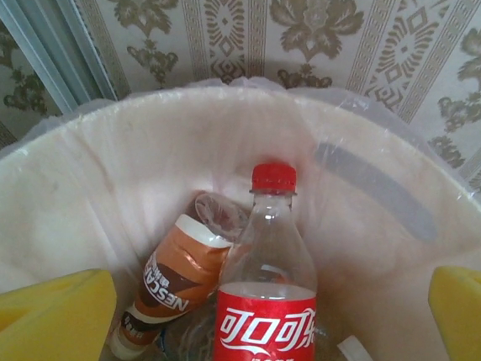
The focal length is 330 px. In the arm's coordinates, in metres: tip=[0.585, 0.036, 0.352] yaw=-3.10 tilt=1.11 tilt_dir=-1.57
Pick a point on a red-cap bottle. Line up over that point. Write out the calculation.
Red-cap bottle: at (266, 294)
Going straight down, the gripper lands at: (259, 341)
Offset right in the picture ≈ 0.004 m
Offset up in the picture ≈ 0.023 m
Picture right, in the arm's axes = (cos(yaw), sin(yaw)) = (cos(-3.10), sin(-3.10)) = (-0.999, -0.042)
Picture up, in the arm's axes = (-sin(yaw), cos(yaw)) = (0.042, -0.999)
Move = offset right · picture right + offset up · picture up = 0.004 · (-0.999, -0.042) + 0.023 · (0.042, -0.999) = (-0.003, -0.023) m
Goal = tip + move = (0.585, 0.036) + (-0.003, -0.023) = (0.582, 0.013) m
Length of the move = √((-0.003)² + (-0.023)²) = 0.023 m
Lined up before the move (within 0.02 m)? 0.023 ≥ 0.02, so no
